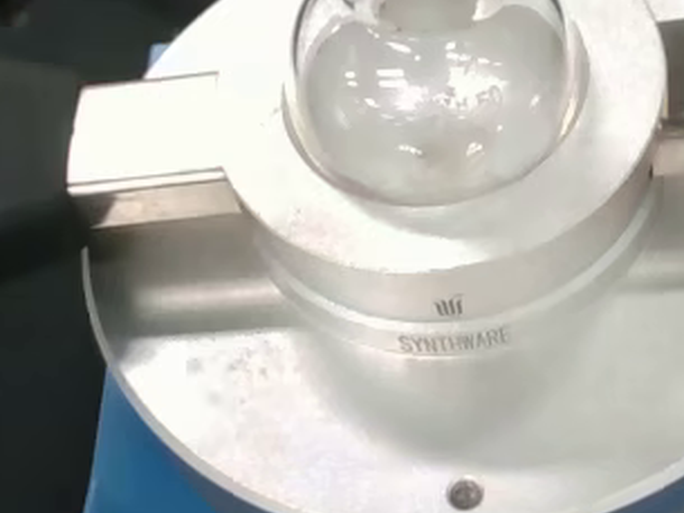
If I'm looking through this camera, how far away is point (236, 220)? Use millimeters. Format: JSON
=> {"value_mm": 264}
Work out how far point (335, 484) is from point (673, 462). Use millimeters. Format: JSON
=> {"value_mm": 60}
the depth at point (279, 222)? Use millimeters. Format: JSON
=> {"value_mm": 241}
